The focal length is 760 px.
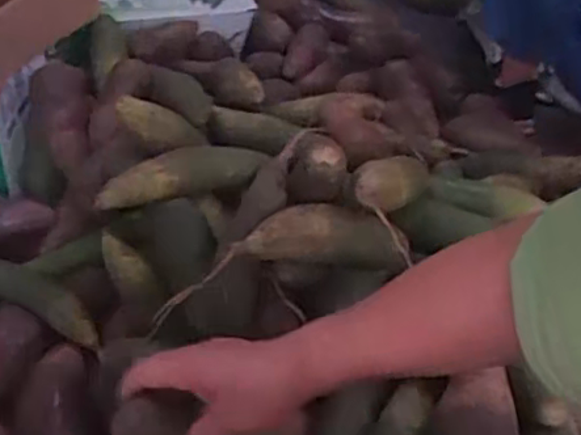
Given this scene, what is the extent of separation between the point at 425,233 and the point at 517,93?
0.664 meters

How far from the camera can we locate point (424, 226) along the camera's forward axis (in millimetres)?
900

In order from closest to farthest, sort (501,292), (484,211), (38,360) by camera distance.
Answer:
(501,292) < (38,360) < (484,211)

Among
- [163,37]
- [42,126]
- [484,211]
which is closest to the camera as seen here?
[484,211]

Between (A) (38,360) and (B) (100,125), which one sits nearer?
(A) (38,360)

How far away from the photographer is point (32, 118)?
3.419 feet

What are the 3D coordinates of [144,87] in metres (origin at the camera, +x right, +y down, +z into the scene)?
(-0.204, -0.183, 1.039)

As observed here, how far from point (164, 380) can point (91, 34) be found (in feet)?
2.605

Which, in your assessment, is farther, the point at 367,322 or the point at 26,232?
the point at 26,232

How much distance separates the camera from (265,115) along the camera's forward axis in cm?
99.4

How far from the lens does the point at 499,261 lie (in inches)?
17.93

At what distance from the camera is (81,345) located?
31.53 inches

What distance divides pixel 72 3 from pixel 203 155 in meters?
0.467

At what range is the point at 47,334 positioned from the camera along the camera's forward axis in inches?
31.49

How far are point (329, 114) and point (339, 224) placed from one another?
11.71 inches

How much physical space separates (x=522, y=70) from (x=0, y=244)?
110.5 cm

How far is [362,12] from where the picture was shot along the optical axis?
1475 millimetres

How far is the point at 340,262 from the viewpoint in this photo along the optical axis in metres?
0.819

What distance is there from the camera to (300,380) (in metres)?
0.500

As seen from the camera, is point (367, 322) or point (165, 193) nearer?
point (367, 322)

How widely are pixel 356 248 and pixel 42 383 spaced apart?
35.5 centimetres

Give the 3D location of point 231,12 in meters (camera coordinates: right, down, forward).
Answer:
(-0.111, -0.389, 1.418)

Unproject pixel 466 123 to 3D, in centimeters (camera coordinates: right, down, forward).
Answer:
(31.1, -17.0, 141.1)
